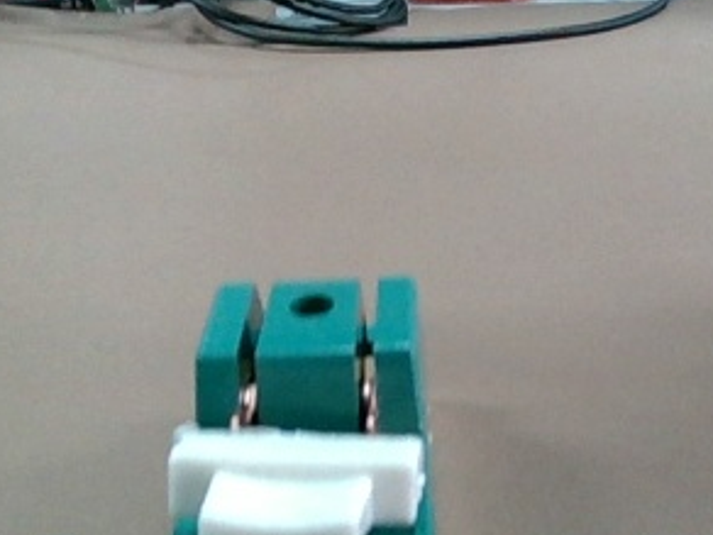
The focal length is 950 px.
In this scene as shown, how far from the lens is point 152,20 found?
22.82 inches

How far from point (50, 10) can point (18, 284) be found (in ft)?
1.19

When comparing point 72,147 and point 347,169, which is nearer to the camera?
point 347,169

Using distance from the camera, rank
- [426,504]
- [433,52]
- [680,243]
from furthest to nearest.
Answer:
1. [433,52]
2. [680,243]
3. [426,504]

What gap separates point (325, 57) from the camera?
0.50m

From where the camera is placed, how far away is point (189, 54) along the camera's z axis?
515 millimetres

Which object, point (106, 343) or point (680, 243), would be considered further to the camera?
point (680, 243)

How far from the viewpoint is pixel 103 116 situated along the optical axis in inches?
17.33

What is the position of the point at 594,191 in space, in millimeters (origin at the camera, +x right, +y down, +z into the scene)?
(87, -28, 339)

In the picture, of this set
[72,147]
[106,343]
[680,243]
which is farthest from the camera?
[72,147]

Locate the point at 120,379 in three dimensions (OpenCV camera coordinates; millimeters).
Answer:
(-62, 30, 257)

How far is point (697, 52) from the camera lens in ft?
1.56

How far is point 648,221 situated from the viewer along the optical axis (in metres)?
0.32

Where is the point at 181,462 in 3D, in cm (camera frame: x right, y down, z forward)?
(-2.6, 3.0, 14.8)

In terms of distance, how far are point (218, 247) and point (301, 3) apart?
0.25 meters

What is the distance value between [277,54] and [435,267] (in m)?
0.25

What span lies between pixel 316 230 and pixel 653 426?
142 millimetres

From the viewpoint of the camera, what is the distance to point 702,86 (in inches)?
16.93

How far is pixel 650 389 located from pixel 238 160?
206mm

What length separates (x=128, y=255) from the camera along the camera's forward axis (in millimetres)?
319

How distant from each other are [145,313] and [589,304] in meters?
0.13

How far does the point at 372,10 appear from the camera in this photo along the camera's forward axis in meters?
0.55

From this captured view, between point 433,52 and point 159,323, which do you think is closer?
point 159,323
